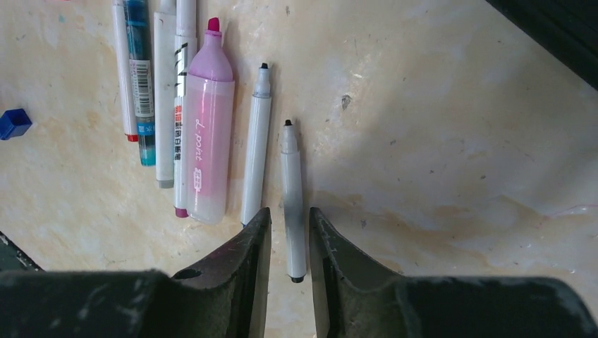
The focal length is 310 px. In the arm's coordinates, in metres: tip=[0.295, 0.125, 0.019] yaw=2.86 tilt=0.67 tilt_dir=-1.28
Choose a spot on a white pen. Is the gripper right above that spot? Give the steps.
White pen: at (289, 154)
Where the gripper would land: (291, 212)
Gap right in the picture ≈ -0.001 m
Gap up in the picture ≈ 0.029 m
Picture right, in the arm's axes = (cos(yaw), sin(yaw)) = (cos(2.86), sin(2.86)) = (-0.961, 0.278)
Picture up, in the arm's axes = (-sin(yaw), cos(yaw)) = (-0.278, -0.961)
Move = gap right * picture right + gap up * picture up = -0.001 * (-0.961, 0.278) + 0.029 * (-0.278, -0.961) = (-0.007, -0.028) m
Target = tip + move = (0.295, 0.125) + (-0.007, -0.028) = (0.288, 0.097) m
Length of the move = sqrt((-0.007)^2 + (-0.028)^2) = 0.029 m
Lined up (within 0.02 m)? 0.029 >= 0.02, so no
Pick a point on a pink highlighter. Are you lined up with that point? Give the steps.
Pink highlighter: at (210, 82)
Where the gripper would land: (291, 212)
Gap right in the picture ≈ -0.035 m
Gap up in the picture ≈ 0.061 m
Picture right, in the arm's axes = (cos(yaw), sin(yaw)) = (cos(2.86), sin(2.86)) = (-0.961, 0.278)
Picture up, in the arm's axes = (-sin(yaw), cos(yaw)) = (-0.278, -0.961)
Move = gap right * picture right + gap up * picture up = -0.035 * (-0.961, 0.278) + 0.061 * (-0.278, -0.961) = (0.017, -0.068) m
Target = tip + move = (0.295, 0.125) + (0.017, -0.068) = (0.312, 0.057) m
Length of the move = sqrt(0.017^2 + (-0.068)^2) = 0.070 m
Lined up (within 0.02 m)? 0.070 >= 0.02, so no
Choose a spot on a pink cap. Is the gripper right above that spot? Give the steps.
Pink cap: at (181, 214)
Where the gripper would land: (291, 212)
Gap right in the picture ≈ -0.071 m
Gap up in the picture ≈ -0.015 m
Picture right, in the arm's axes = (cos(yaw), sin(yaw)) = (cos(2.86), sin(2.86)) = (-0.961, 0.278)
Picture up, in the arm's axes = (-sin(yaw), cos(yaw)) = (-0.278, -0.961)
Move = gap right * picture right + gap up * picture up = -0.071 * (-0.961, 0.278) + (-0.015) * (-0.278, -0.961) = (0.072, -0.005) m
Target = tip + move = (0.295, 0.125) + (0.072, -0.005) = (0.367, 0.120) m
Length of the move = sqrt(0.072^2 + (-0.005)^2) = 0.072 m
Lined up (within 0.02 m)? 0.072 >= 0.02, so no
